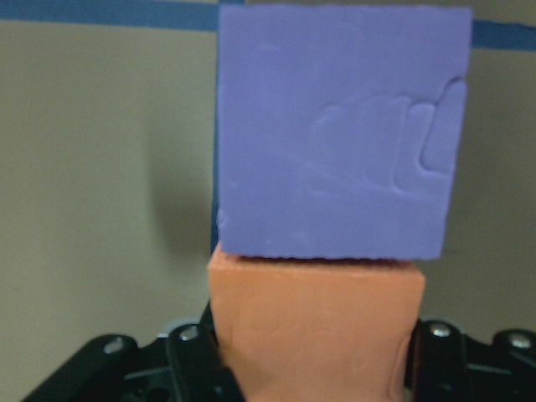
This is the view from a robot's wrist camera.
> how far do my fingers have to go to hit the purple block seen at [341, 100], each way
6 mm to the right, 74 mm up and 51 mm back to reach the purple block seen at [341, 100].
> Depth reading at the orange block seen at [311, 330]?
About 106 mm from the camera.
